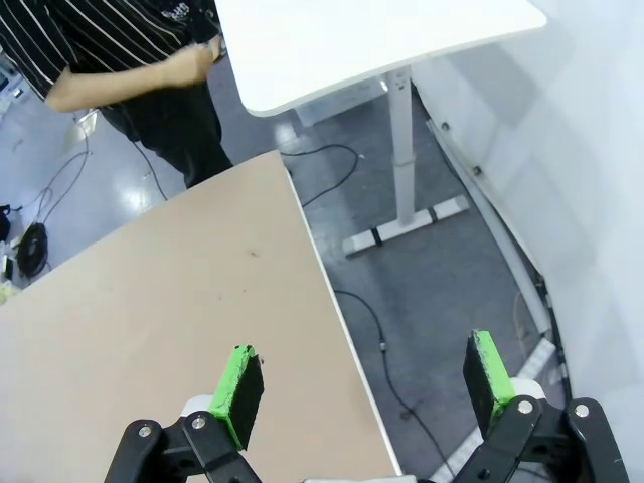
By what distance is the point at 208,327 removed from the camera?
429 millimetres

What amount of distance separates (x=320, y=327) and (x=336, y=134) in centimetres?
147.1

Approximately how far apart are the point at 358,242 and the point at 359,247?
21mm

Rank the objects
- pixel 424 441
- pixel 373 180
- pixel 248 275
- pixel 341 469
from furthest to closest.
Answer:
pixel 373 180
pixel 424 441
pixel 248 275
pixel 341 469

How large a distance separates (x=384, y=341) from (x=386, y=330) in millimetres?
41

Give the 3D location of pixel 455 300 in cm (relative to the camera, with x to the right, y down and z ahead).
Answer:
(50.8, 17.5, 127.0)

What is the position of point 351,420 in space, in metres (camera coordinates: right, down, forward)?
(0.035, 0.168, 0.342)

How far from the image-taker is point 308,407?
360 millimetres

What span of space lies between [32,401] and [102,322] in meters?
0.236

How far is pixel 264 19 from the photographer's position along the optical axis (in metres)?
0.600

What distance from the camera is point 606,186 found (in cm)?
55.2

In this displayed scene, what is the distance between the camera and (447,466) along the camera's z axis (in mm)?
1049

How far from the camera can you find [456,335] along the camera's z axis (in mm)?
1221

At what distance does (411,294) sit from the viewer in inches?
52.18

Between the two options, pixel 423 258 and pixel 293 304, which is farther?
pixel 423 258

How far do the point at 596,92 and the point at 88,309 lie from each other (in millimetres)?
932

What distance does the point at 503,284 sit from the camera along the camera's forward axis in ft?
4.067

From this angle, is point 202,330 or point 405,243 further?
point 405,243

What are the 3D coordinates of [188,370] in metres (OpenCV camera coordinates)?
(-0.156, 0.144, 0.414)

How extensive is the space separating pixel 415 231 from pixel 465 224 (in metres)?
0.206

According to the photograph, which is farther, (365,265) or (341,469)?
(365,265)

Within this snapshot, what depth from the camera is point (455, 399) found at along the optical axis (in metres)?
1.133

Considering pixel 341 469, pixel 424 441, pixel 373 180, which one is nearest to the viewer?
pixel 341 469
